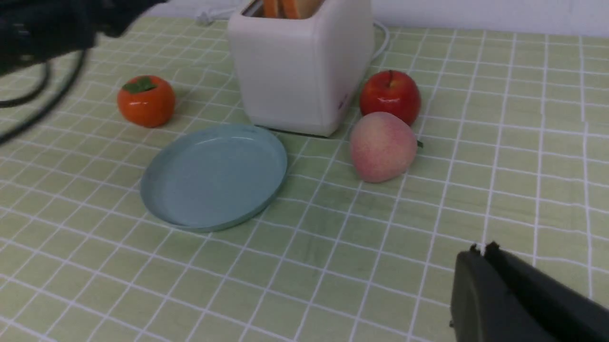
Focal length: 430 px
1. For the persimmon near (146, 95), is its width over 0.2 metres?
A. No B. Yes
A
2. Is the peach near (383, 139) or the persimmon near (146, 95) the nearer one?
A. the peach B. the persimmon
A
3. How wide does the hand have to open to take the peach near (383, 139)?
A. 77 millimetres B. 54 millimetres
A
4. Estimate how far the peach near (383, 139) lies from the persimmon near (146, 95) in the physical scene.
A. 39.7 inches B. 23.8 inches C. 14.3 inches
C
